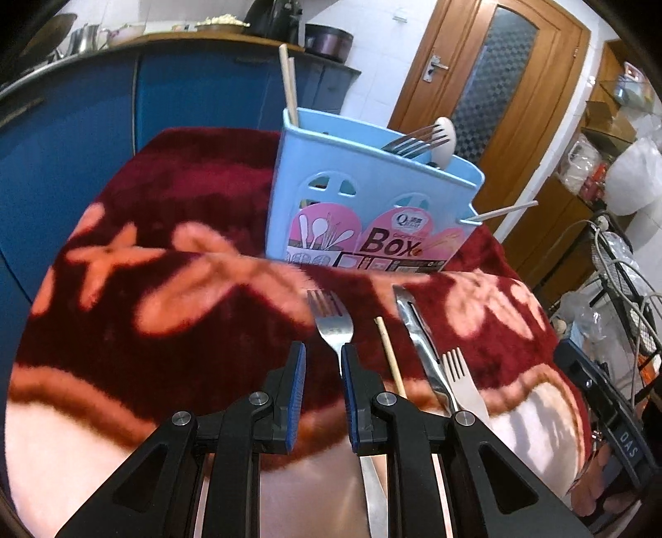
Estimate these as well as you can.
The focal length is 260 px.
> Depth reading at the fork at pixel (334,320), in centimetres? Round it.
About 16 centimetres
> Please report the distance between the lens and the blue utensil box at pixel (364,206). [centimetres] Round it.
About 17 centimetres
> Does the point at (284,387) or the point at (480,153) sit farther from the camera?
The point at (480,153)
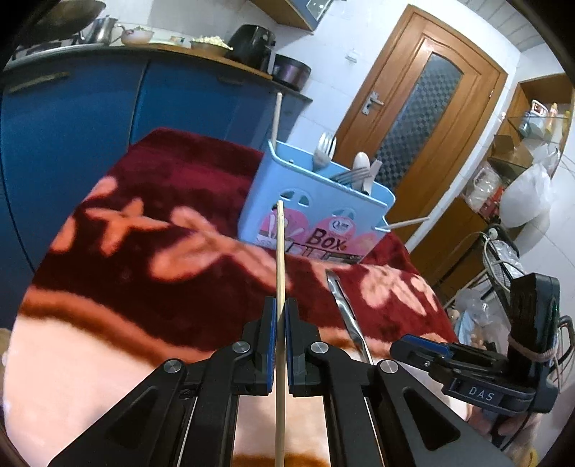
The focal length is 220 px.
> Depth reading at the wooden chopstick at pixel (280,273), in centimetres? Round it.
About 13 centimetres
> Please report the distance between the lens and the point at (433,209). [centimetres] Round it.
About 130 centimetres
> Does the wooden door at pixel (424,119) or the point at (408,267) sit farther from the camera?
The wooden door at pixel (424,119)
